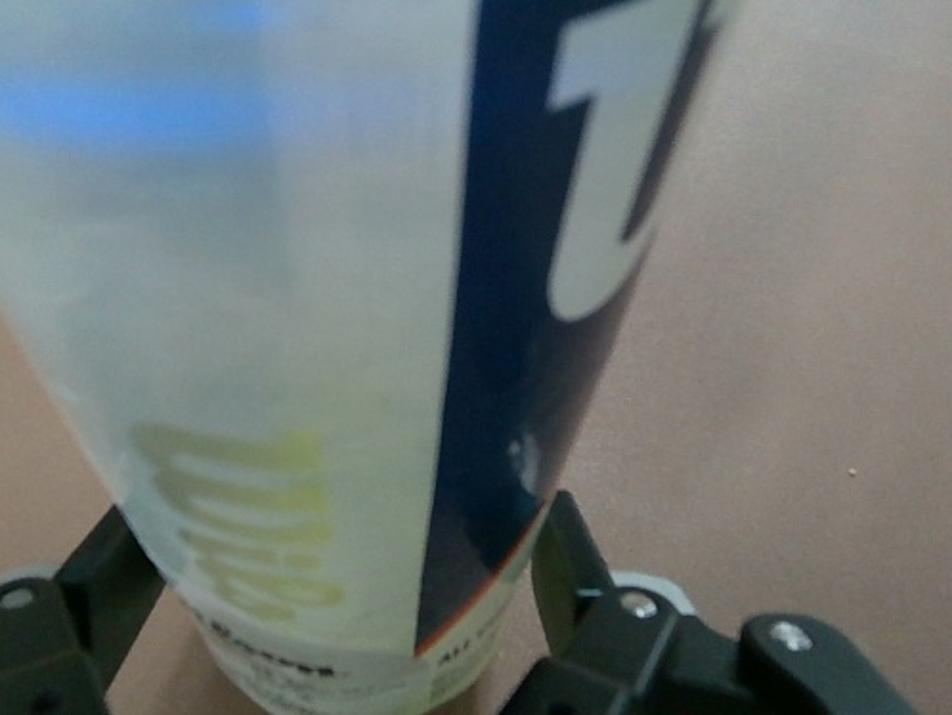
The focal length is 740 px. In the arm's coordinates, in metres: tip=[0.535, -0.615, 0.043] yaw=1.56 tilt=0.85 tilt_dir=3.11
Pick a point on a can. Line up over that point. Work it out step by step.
Can: at (337, 178)
Where the gripper would land: (358, 611)
Offset right in the picture ≈ 0.004 m
Offset up in the picture ≈ -0.022 m (as if seen from straight overhead; perspective puts the point's pixel above the landing spot)
Picture right, in the arm's axes = (cos(yaw), sin(yaw)) = (cos(1.56), sin(1.56)) = (0.011, 1.000)
Picture up, in the arm's axes = (-sin(yaw), cos(yaw)) = (-1.000, 0.011)
Move = offset right × picture right + offset up × picture up = 0.004 × (0.011, 1.000) + (-0.022) × (-1.000, 0.011) = (0.022, 0.004) m
New position = tip + move = (0.535, -0.615) + (0.022, 0.004) = (0.557, -0.611) m
Length of the move = √(0.022² + 0.004²) = 0.022 m
Lined up before the move (within 0.02 m)? 0.022 ≥ 0.02, so no
